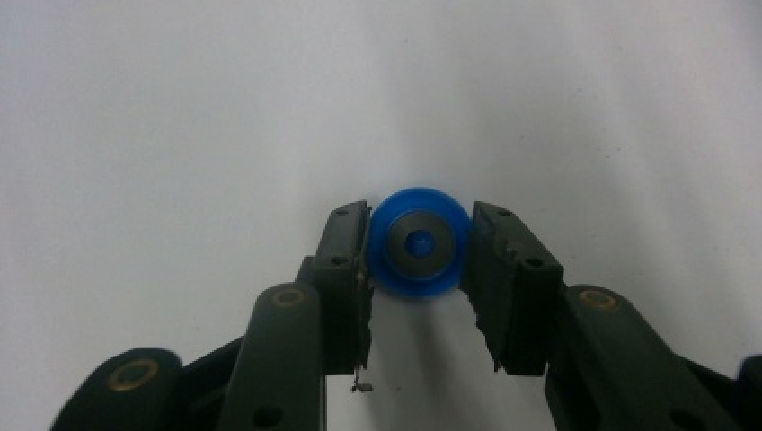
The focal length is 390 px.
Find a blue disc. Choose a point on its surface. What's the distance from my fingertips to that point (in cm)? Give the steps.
Where the fingertips would meet: pixel (411, 237), depth ≈ 11.2 cm
Blue disc: pixel (419, 219), depth ≈ 8.5 cm
Ahead = object depth − fingertip depth = 8.5 − 11.2 = -2.7 cm
Right of the fingertips ≈ 0.0 cm
Down from the fingertips ≈ -0.5 cm
Straight-line distance = √(ahead² + right² + down²) = √((-2.7)² + 0.0² + (-0.5)²) = 2.7 cm
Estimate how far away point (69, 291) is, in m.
0.11
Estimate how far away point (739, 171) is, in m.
0.11
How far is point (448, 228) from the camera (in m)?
0.09
